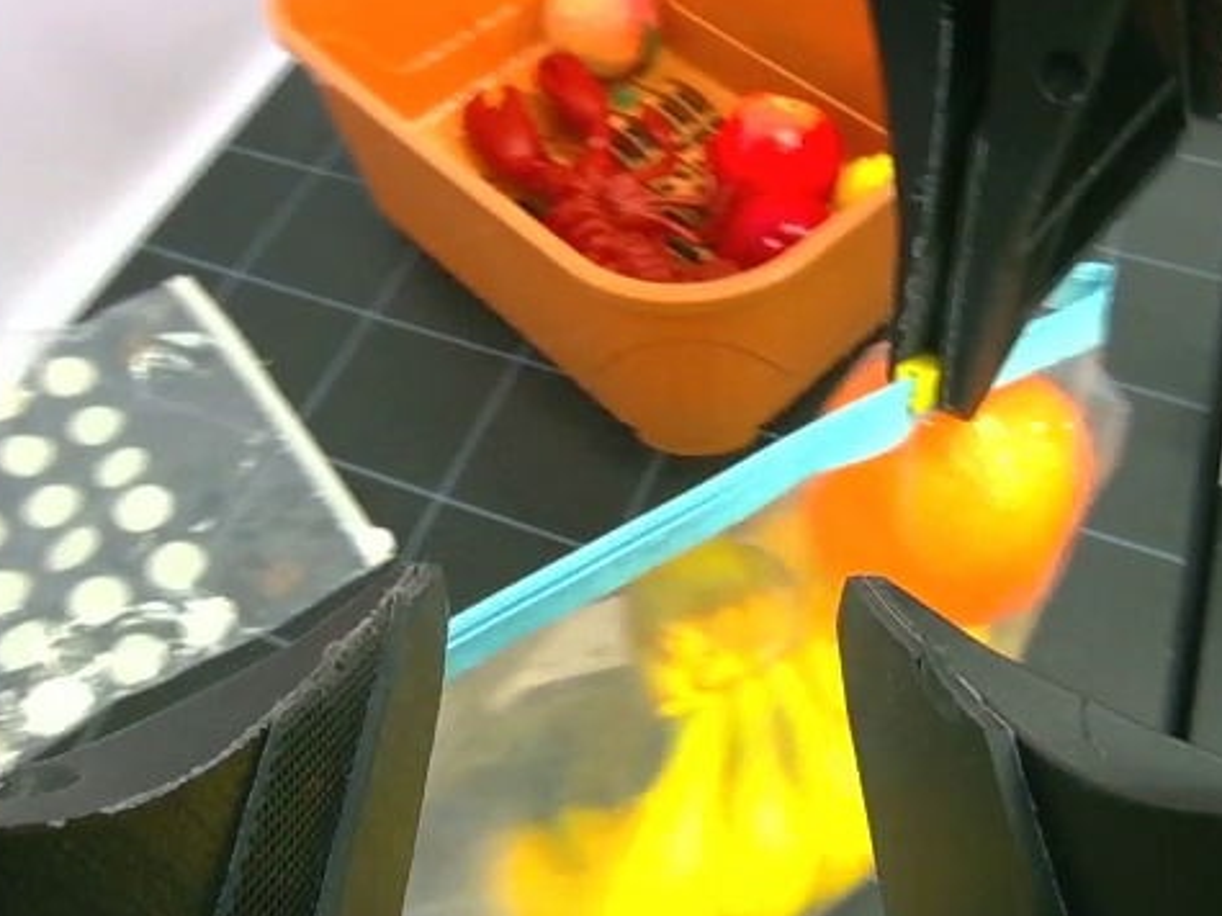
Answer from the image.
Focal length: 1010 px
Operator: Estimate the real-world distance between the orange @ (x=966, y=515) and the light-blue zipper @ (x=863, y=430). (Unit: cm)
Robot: Somewhere around 4.2 centimetres.
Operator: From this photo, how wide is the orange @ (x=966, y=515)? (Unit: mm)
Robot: I'd estimate 70 millimetres.
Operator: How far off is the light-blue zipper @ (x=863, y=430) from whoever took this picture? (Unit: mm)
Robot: Estimated at 212 millimetres.
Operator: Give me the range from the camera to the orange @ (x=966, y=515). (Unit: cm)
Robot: Maybe 23.6 centimetres.
